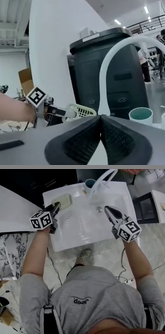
What's the distance between pixel [134, 3] and pixel [42, 83], in feet? Round it. Just the number. 23
Need the farther of the curved white faucet at [104, 66] and pixel [147, 1] from the camera. pixel [147, 1]
how far between the curved white faucet at [104, 66] and pixel [142, 24]
[feet] Round it. Just the number. 24
Looking at this photo, what's the depth of pixel [134, 3], in feet? Round it. Just the number. 12
